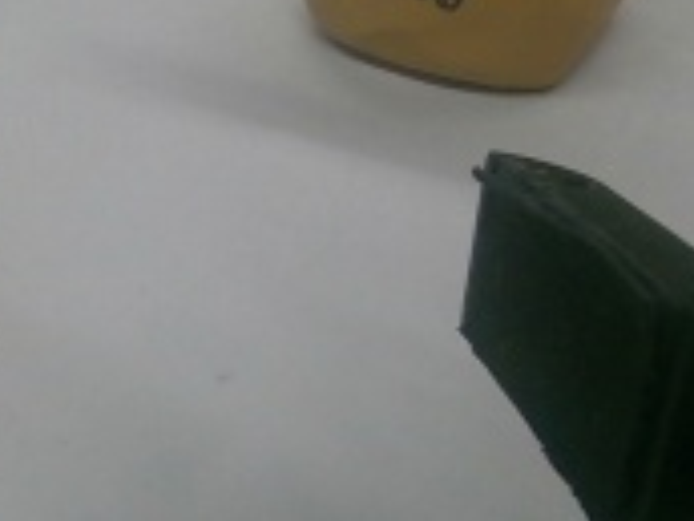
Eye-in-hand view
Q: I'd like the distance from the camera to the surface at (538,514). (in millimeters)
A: 152 millimeters
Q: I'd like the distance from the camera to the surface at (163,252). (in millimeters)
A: 191 millimeters
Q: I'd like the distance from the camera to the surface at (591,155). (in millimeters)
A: 212 millimeters
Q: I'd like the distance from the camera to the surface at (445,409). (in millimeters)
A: 165 millimeters
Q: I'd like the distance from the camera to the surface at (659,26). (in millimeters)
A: 248 millimeters
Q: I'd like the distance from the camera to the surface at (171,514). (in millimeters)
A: 149 millimeters
